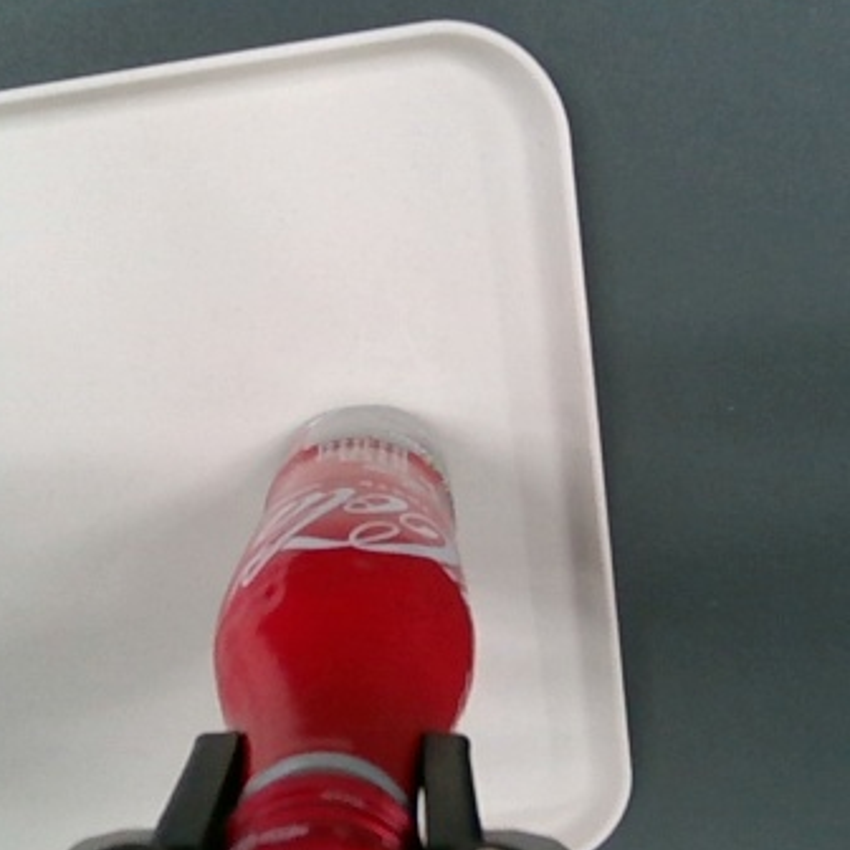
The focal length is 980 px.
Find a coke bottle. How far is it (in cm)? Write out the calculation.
Position in the image: (345, 643)
Edge pixels: (226, 715), (454, 721)
Size in pixels = √((454 − 226)² + (721 − 715)²) = 228 px
Physical size ≈ 3.9 cm
Distance from the camera = focal length × physical size ÷ size in pixels = 980 × 3.9 ÷ 228 = 16.8 cm
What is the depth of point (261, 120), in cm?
27.4
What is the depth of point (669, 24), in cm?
27.0
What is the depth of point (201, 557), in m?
0.307
